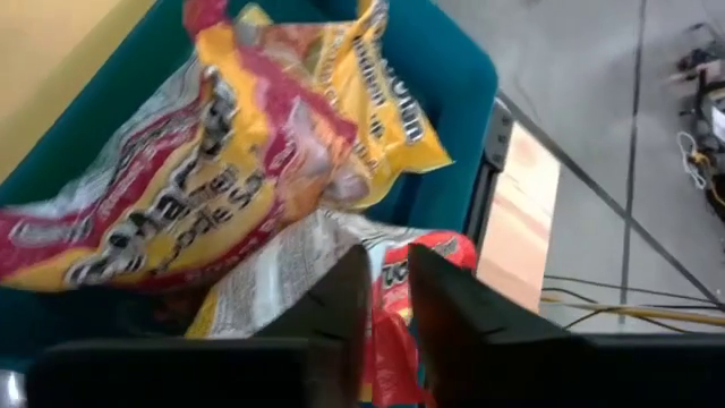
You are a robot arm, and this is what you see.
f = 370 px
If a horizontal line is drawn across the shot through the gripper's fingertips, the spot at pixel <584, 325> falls below it.
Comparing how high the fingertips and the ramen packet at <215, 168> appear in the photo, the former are lower.
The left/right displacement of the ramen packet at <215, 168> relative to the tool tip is 5.8 cm to the left.
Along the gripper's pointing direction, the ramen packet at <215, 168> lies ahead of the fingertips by 2.1 cm.
